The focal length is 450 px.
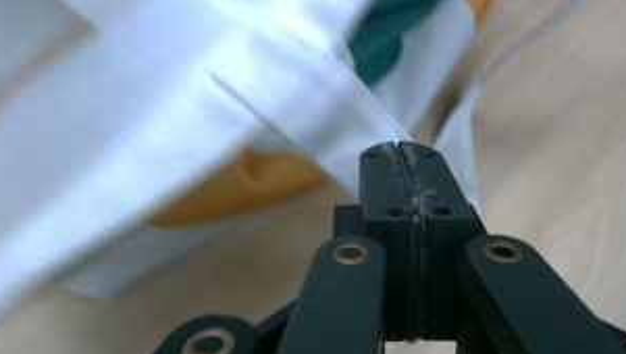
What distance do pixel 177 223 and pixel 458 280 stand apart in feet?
0.554

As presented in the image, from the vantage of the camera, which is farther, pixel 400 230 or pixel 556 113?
pixel 556 113

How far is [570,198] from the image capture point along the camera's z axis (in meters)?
0.257

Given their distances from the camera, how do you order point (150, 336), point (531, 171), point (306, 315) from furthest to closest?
1. point (531, 171)
2. point (150, 336)
3. point (306, 315)

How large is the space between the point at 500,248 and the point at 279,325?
3.6cm

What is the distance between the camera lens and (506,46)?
1.067 ft

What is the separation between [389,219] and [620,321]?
0.703ft

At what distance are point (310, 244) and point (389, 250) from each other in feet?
0.555

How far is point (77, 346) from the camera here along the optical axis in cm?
22.0

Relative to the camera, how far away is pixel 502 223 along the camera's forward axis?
0.248 metres

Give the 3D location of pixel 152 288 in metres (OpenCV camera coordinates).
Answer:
(-0.077, 0.054, 0.233)

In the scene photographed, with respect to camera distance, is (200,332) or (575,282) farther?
(575,282)

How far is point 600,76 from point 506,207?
0.149 meters

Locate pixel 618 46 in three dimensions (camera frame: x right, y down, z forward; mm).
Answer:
(244, -103, 329)

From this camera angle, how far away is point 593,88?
30.4cm

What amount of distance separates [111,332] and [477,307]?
0.664 feet

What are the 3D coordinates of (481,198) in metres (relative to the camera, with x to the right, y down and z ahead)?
(0.099, 0.013, 0.256)

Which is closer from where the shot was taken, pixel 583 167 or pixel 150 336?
pixel 150 336

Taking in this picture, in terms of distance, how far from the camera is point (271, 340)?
0.216 ft

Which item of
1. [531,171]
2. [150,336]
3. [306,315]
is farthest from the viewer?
[531,171]

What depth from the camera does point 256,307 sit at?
0.228 m

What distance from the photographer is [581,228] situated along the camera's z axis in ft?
0.812

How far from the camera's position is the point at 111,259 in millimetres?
226
